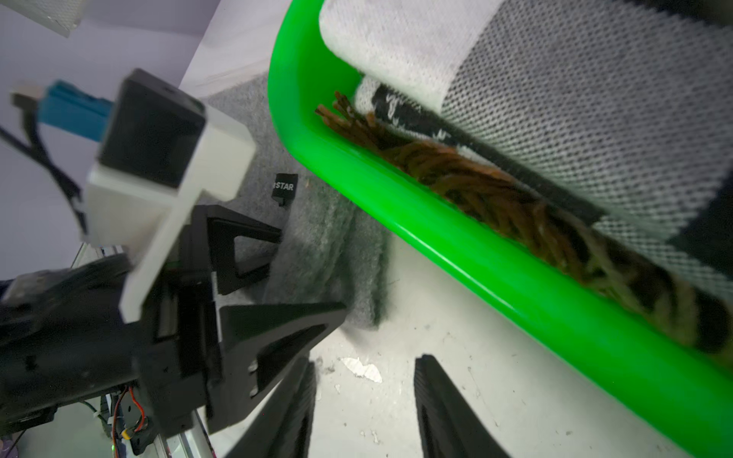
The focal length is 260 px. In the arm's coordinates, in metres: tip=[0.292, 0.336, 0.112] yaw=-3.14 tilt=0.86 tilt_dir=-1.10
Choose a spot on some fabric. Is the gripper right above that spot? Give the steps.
Fabric: pixel (332, 236)
Spot straight below the gripper: (427, 342)
Gap right in the image ≈ -0.062 m
Gap up in the image ≈ 0.069 m
Image right, in the arm's axes = (cos(yaw), sin(yaw)) = (cos(-3.14), sin(-3.14)) = (-1.000, -0.002)
Image up, in the arm's axes = (-sin(yaw), cos(yaw)) = (0.002, -1.000)
Move = gap right · image right + gap up · image up = -0.062 · (-1.000, -0.002) + 0.069 · (0.002, -1.000) = (0.062, -0.069) m
New position = tip + move = (0.292, 0.336) + (0.062, -0.069) = (0.354, 0.267) m
Length of the move = √(0.062² + (-0.069)²) = 0.093 m
Lined up (within 0.02 m)? 0.093 ≥ 0.02, so no
